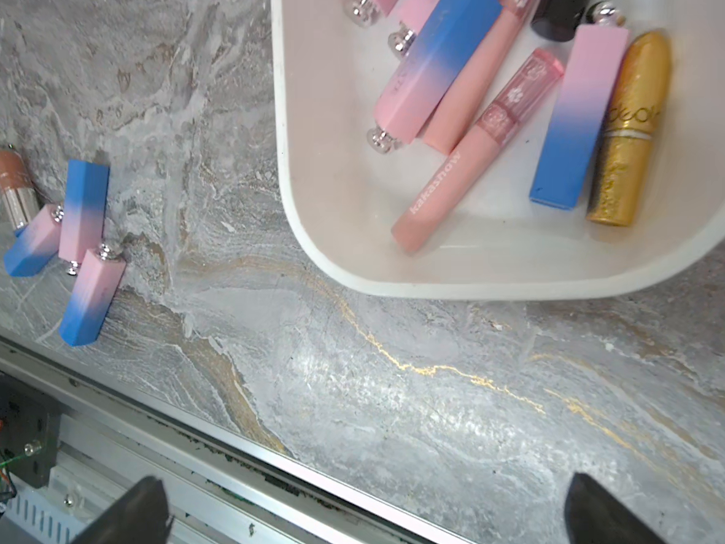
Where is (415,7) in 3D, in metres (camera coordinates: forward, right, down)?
(0.199, 0.026, -0.120)

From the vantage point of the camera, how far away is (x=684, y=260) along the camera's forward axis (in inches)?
4.88

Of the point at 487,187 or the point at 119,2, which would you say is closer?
the point at 487,187

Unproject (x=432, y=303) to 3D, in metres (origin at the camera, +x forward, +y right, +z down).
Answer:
(0.223, 0.038, 0.016)

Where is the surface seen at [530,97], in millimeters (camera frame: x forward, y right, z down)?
(186, 77, -74)

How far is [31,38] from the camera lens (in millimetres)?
350

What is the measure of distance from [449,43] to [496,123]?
4.1 cm

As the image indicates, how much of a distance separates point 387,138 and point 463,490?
180 millimetres

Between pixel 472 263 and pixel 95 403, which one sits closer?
pixel 472 263

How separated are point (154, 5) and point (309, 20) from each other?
0.172 m

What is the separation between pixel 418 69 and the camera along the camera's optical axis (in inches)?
7.63

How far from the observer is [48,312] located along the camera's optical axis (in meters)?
0.354

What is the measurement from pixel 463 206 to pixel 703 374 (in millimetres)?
126

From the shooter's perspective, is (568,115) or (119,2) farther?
(119,2)

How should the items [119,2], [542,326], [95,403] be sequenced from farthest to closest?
1. [95,403]
2. [119,2]
3. [542,326]

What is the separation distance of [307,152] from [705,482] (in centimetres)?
22.2

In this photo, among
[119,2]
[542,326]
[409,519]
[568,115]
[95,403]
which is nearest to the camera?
[568,115]

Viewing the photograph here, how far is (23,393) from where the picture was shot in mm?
354

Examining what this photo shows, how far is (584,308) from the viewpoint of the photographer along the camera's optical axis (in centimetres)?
19.4

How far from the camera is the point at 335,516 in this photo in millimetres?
256

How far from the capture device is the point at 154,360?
0.307 metres

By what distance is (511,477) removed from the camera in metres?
0.210

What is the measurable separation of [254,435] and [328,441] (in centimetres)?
5.4
